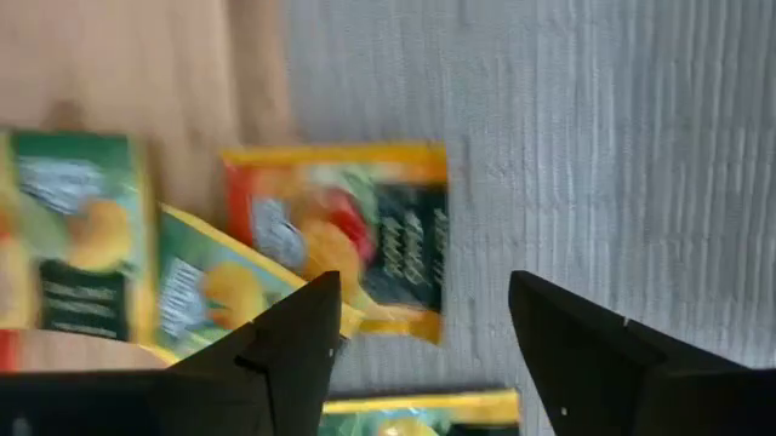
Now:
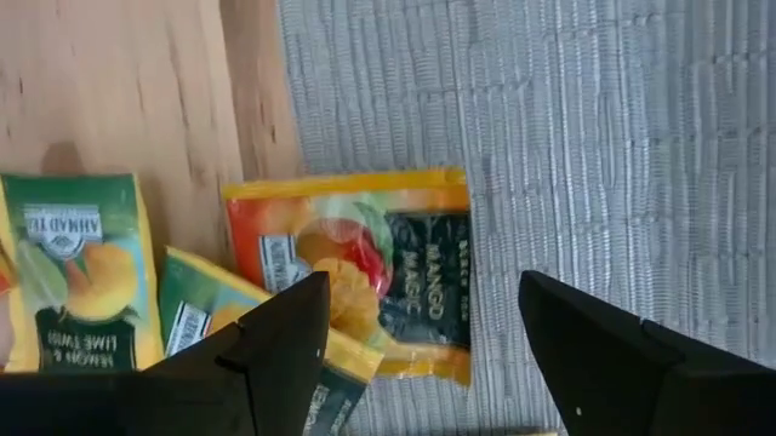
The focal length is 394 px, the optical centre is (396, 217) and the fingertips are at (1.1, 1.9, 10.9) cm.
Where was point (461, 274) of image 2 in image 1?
[437, 243]
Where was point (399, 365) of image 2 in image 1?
[377, 324]
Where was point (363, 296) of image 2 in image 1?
[347, 258]
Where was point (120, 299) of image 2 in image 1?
[118, 254]
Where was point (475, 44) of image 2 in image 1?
[461, 31]
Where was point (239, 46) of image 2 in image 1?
[243, 23]
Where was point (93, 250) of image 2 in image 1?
[94, 206]
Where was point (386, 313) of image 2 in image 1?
[368, 277]
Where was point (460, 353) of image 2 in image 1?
[433, 316]
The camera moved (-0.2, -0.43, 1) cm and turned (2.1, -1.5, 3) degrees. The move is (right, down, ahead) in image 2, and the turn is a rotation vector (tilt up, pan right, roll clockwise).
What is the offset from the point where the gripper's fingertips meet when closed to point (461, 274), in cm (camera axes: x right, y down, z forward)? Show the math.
In image 1: (437, 243)
Lens distortion: small
Corrected for the turn = (437, 243) rotated by (-2.1, 1.5, -3) degrees = (449, 255)
Shift in y = 255 - 274 = -19 px
Pixels from centre = 255 - 217 = 38 px
Depth = (focal length · move down - pixels from centre · move ahead) / shift = (394 · (-0.43) - 38 · 1) / (-19) = (-169.42 - 38) / (-19) = -207.42 / (-19) = 10.9 cm
Right of the camera = (x - centre x) · depth / focal length = (461 - 396) · 10.9 / 394 = 1.8 cm
Down from the camera = (y - centre y) · depth / focal length = (274 - 217) · 10.9 / 394 = 1.6 cm
From the fingertips = (right, down, depth) - fingertips = (1.8, 1.6, 10.9) - (1.1, 1.9, 10.9) = (0.7, -0.3, 0.0) cm
If I closed now, would that point be between the fingertips? yes
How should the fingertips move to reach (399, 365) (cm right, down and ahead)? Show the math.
In image 1: (377, 324)
Lens distortion: small
Corrected for the turn = (377, 324) rotated by (-2.1, 1.5, -3) degrees = (393, 340)
Shift in y = 340 - 365 = -25 px
Pixels from centre = 340 - 217 = 123 px
Depth = (focal length · move down - pixels from centre · move ahead) / shift = (394 · (-0.43) - 123 · 1) / (-25) = (-169.42 - 123) / (-25) = -292.42 / (-25) = 11.7 cm
Right of the camera = (x - centre x) · depth / focal length = (399 - 396) · 11.7 / 394 = 0.1 cm
Down from the camera = (y - centre y) · depth / focal length = (365 - 217) · 11.7 / 394 = 4.4 cm
From the fingertips = (right, down, depth) - fingertips = (0.1, 4.4, 11.7) - (1.1, 1.9, 10.9) = (-1.0, 2.5, 0.8) cm
If I closed now, would that point be between the fingertips? no
